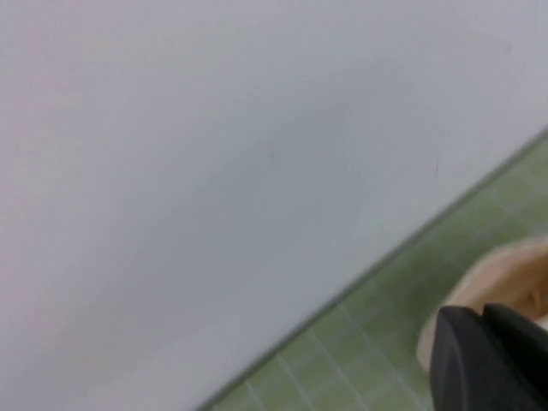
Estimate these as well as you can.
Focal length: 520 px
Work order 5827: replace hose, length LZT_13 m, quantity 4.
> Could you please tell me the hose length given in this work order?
LZT_13 m
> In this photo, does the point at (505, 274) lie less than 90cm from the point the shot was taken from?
Yes
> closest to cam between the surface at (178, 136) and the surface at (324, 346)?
The surface at (178, 136)
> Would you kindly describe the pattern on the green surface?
It has a grid of pale lines that divides it into squares.
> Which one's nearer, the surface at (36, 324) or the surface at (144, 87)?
The surface at (144, 87)
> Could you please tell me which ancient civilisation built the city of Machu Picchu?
Machu Picchu was built by the Inca civilisation.
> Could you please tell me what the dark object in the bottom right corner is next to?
A curved, cream-coloured object
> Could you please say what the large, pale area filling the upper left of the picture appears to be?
It appears to be a smooth, plain, light grey surface with a straight diagonal edge.
